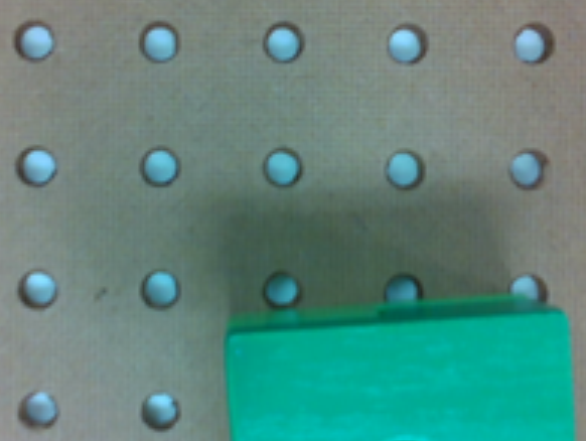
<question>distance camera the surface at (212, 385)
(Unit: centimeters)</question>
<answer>~19.1 cm</answer>
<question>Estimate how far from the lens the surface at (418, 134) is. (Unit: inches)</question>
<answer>~7.5 in</answer>
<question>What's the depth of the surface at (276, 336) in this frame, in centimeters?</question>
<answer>~16.0 cm</answer>
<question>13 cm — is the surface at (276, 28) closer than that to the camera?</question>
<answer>no</answer>
